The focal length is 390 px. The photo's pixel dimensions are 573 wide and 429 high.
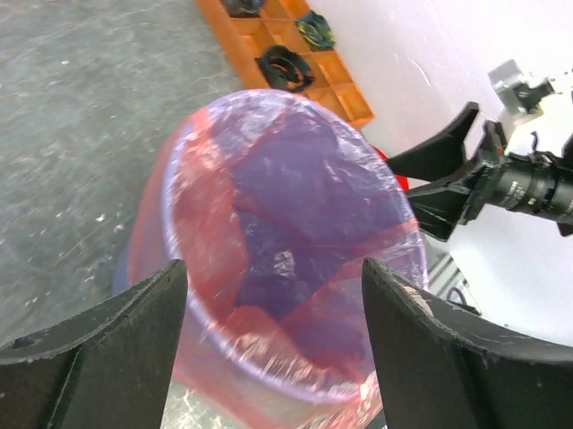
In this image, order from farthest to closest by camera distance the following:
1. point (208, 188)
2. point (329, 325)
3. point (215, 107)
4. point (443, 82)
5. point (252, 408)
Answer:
point (443, 82) > point (329, 325) > point (208, 188) > point (215, 107) > point (252, 408)

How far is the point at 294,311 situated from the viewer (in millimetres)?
426

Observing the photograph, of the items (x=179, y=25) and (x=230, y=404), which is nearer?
(x=230, y=404)

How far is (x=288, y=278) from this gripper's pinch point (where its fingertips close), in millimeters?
310

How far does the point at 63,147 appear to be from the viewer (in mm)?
477

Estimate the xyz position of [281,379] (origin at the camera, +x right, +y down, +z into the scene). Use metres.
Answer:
(-0.003, 0.098, 0.230)

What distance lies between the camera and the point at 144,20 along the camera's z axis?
631 millimetres

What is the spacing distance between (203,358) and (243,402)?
0.132 ft

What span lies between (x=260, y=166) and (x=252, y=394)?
0.204 m

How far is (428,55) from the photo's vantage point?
2.505 ft

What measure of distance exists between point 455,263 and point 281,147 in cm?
67.5

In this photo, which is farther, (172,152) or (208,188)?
(208,188)

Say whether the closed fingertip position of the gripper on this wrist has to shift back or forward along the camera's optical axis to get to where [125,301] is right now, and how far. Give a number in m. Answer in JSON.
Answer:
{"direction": "back", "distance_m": 0.052}

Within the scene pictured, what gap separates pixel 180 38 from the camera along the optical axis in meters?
0.661

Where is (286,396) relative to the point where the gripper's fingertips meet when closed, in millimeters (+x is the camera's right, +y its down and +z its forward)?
(6, 90, 82)

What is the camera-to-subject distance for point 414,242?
0.355m

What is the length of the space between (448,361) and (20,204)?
48.5cm

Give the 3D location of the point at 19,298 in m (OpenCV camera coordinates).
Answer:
(-0.279, 0.087, 0.393)

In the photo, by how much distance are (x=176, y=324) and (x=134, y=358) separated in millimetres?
39

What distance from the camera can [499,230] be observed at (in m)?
0.793

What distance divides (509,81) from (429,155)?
0.122 meters

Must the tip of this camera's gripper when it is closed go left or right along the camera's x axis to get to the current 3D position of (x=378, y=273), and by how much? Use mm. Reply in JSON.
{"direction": "right", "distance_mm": 35}

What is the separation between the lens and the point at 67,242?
0.439m

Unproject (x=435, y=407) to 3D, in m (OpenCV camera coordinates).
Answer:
(0.031, 0.040, 0.080)

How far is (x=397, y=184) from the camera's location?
37.0 cm

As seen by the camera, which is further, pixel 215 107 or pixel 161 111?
pixel 161 111

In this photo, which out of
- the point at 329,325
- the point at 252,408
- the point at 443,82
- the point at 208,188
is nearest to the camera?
the point at 252,408
